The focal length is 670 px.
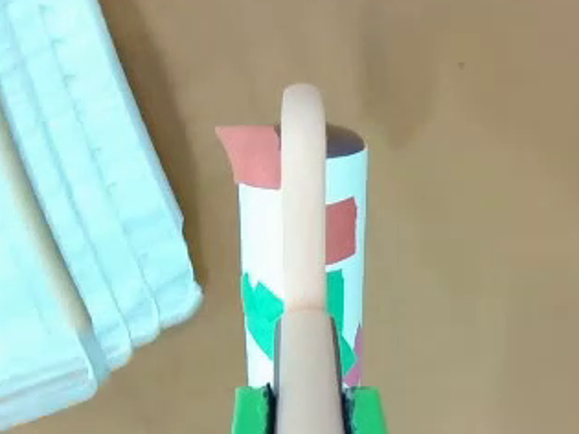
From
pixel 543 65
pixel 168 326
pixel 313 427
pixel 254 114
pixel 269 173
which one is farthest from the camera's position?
pixel 168 326

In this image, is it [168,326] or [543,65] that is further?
[168,326]

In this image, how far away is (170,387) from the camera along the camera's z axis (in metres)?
0.503

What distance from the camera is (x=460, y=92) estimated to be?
0.397 metres

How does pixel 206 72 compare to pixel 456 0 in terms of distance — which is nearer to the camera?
pixel 456 0

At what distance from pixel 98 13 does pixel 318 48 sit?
0.505 ft

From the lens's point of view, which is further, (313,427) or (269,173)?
(269,173)

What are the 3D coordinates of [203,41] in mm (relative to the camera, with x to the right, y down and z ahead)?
(-58, -117, 433)

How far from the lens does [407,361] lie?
0.446 metres

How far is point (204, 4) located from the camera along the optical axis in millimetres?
427

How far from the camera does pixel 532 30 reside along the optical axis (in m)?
0.377

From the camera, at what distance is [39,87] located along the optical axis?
433 mm

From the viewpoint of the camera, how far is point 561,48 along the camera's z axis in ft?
1.227

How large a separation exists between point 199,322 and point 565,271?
0.852 feet

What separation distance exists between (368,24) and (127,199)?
19.8 cm

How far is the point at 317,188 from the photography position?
17.4cm

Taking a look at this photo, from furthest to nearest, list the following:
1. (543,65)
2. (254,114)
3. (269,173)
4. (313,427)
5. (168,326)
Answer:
(168,326), (254,114), (543,65), (269,173), (313,427)

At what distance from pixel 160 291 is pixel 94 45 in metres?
0.175

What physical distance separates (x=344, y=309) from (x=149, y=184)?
0.279 meters

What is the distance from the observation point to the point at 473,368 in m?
0.435

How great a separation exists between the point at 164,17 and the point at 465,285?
0.270 meters

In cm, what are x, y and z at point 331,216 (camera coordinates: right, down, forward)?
(1.2, 0.0, 18.5)

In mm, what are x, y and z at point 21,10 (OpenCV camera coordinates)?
(-187, -144, 424)
